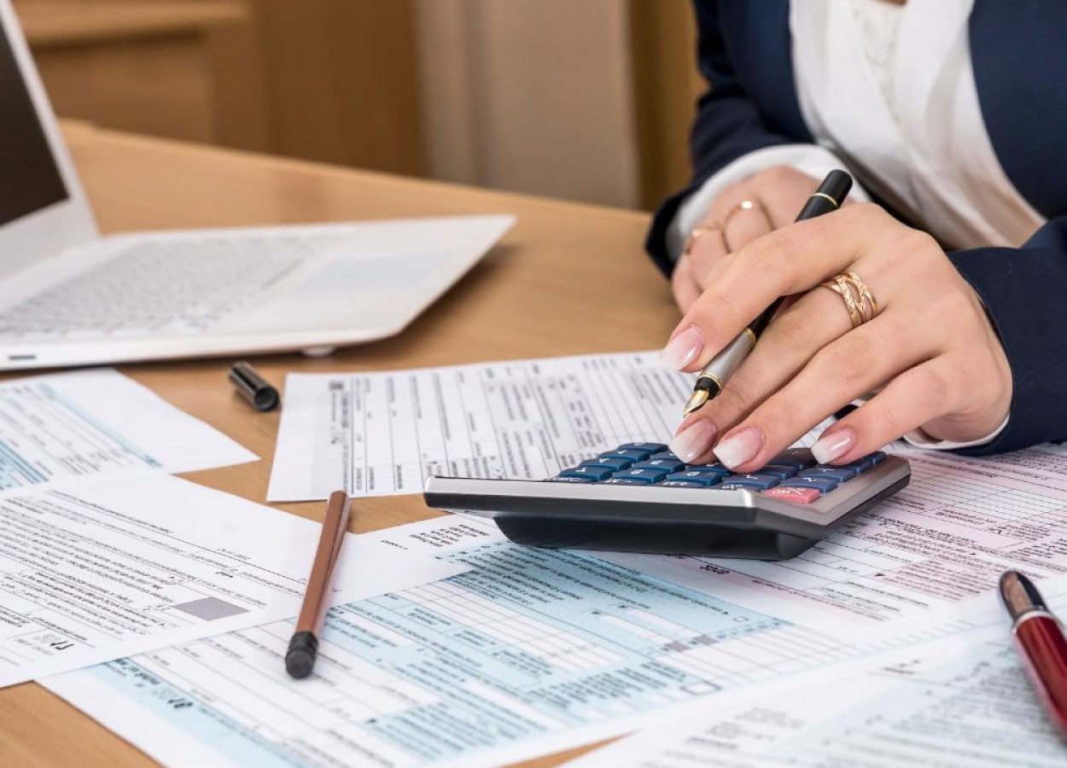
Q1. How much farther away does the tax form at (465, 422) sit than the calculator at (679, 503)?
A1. Estimated 26 centimetres.

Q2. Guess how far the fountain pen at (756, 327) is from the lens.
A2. The depth is 93 centimetres.

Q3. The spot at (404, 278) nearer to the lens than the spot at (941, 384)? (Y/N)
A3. N

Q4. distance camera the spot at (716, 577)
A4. Estimated at 84 centimetres.

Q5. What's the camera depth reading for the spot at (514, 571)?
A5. The depth is 86 centimetres.

